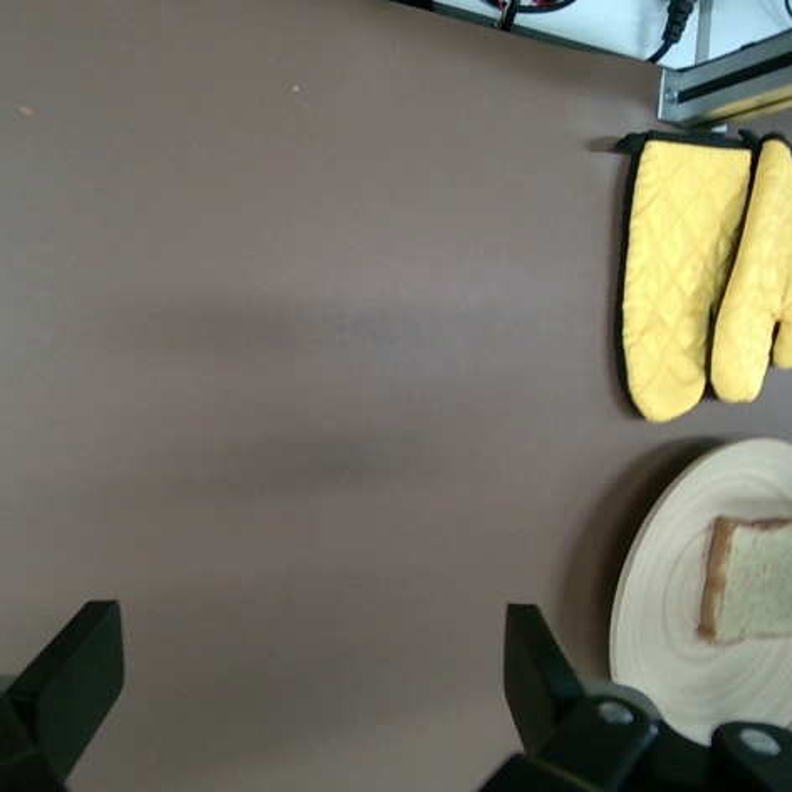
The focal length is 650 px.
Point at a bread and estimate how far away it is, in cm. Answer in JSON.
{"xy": [776, 569], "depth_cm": 58.6}
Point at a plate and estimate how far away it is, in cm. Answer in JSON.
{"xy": [702, 683], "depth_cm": 59.6}
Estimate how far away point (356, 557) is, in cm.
45.6
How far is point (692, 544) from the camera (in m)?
0.57
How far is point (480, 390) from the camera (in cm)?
48.4
